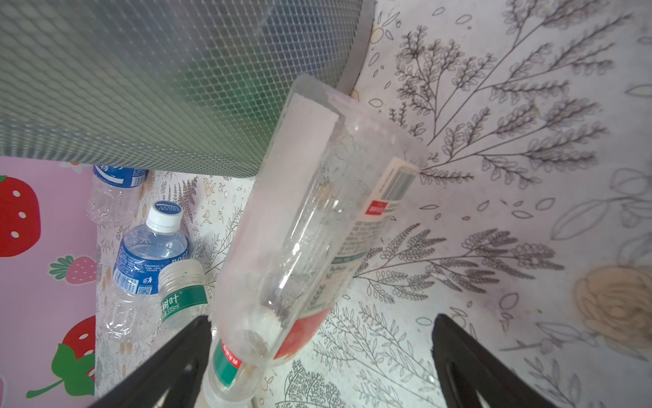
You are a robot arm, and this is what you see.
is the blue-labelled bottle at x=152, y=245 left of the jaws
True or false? True
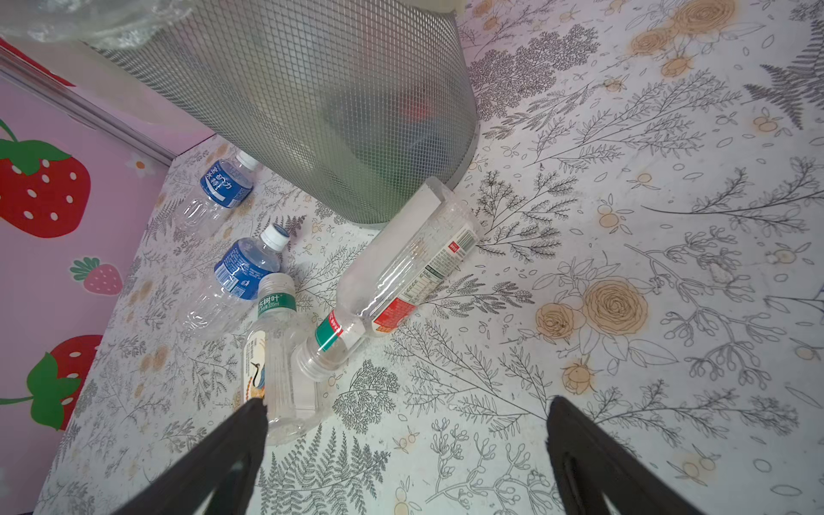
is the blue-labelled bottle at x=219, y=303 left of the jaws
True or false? True
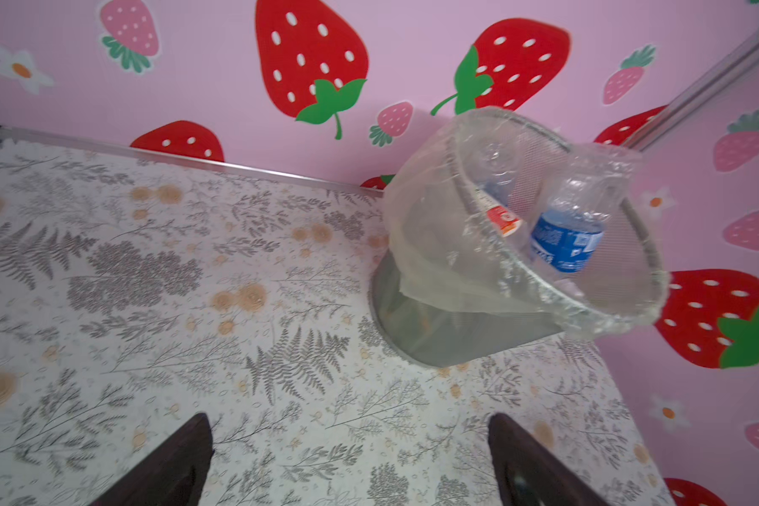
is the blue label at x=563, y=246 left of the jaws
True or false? False
